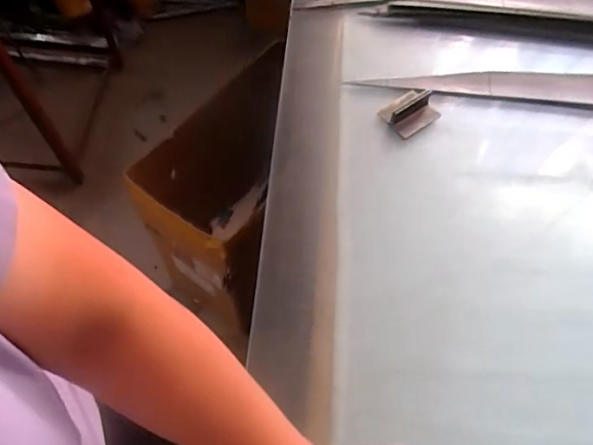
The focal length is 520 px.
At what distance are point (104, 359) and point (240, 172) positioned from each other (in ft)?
3.111

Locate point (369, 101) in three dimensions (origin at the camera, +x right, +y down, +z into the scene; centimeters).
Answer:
(11.0, -17.8, 76.8)

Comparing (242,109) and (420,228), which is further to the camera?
(242,109)

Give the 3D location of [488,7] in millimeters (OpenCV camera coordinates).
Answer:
(322, -358, 861)

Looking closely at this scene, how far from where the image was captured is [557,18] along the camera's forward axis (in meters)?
0.857

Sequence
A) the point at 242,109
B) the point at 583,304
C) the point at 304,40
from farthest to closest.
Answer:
the point at 242,109
the point at 304,40
the point at 583,304

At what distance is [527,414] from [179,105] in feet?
5.316

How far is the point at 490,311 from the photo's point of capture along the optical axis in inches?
23.34

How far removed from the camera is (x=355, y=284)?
24.10 inches

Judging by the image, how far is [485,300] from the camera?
60.1 cm

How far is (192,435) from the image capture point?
36.6cm

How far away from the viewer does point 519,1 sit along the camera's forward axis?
0.862 meters

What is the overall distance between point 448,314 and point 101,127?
67.72 inches

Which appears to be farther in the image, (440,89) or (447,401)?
(440,89)

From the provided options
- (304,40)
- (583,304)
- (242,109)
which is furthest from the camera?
(242,109)

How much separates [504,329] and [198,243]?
591mm

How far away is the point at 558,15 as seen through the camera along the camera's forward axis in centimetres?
85.9

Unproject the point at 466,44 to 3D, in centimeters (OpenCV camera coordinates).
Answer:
(28.2, -29.3, 85.2)

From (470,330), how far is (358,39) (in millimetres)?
533

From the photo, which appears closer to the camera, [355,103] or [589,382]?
[589,382]

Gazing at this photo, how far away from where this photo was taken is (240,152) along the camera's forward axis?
118.8 centimetres

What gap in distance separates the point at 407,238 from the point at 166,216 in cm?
54.6

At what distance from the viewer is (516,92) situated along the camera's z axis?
78.6cm
